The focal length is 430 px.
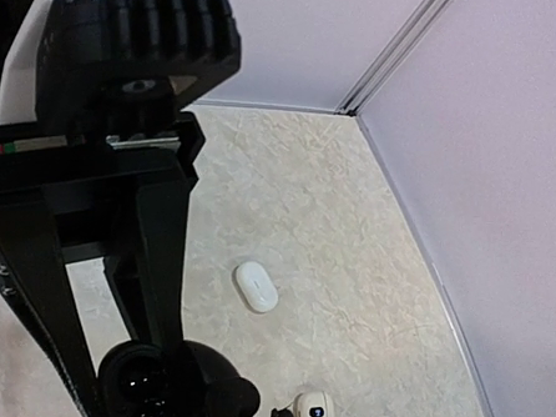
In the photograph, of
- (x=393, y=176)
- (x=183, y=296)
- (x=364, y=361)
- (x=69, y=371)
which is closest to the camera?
(x=69, y=371)

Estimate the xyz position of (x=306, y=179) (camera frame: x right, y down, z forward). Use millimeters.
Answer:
(45, -46, 676)

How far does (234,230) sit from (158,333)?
437 mm

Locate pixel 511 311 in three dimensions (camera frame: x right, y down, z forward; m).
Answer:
(0.380, 0.163, 0.606)

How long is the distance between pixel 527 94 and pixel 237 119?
46.8cm

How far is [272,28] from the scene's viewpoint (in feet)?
2.077

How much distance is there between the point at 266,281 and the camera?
51.8cm

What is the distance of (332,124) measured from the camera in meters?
0.794

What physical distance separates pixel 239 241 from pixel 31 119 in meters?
0.444

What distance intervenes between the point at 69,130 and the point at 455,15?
29.11 inches

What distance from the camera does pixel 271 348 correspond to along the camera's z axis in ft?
1.617

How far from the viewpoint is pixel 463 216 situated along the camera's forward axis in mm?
684

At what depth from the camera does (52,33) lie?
0.226 feet

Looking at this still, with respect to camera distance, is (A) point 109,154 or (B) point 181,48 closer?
(B) point 181,48

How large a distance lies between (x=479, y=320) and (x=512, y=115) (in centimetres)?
33.8

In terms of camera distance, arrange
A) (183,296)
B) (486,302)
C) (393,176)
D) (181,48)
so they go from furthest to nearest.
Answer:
(393,176) > (486,302) > (183,296) > (181,48)

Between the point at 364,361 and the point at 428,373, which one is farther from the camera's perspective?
the point at 428,373

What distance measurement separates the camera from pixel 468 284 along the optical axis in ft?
2.226

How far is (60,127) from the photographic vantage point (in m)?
0.091

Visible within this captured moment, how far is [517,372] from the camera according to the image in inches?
23.17

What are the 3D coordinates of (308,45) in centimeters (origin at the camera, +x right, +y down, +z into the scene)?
(5.6, -27.9, 69.7)

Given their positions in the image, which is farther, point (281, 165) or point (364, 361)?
point (281, 165)
